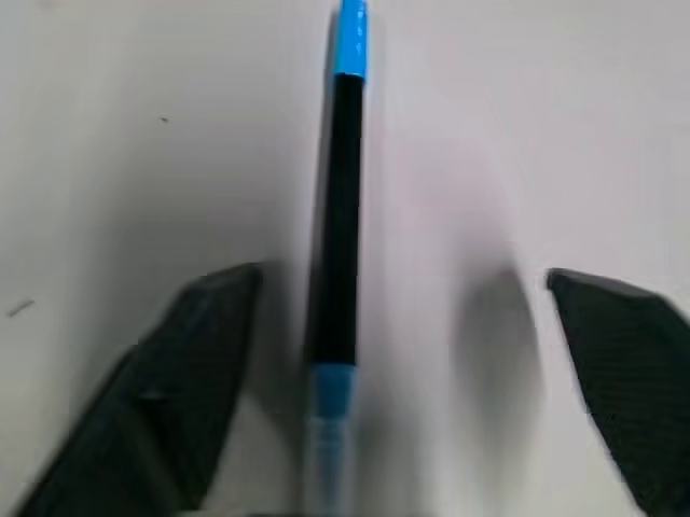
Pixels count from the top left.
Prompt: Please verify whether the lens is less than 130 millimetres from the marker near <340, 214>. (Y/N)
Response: Y

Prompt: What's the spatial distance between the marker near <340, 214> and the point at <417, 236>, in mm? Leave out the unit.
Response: 28

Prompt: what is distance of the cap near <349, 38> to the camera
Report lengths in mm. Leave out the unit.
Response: 116

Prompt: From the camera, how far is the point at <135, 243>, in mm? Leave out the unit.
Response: 105

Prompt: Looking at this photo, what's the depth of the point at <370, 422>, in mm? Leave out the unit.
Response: 98

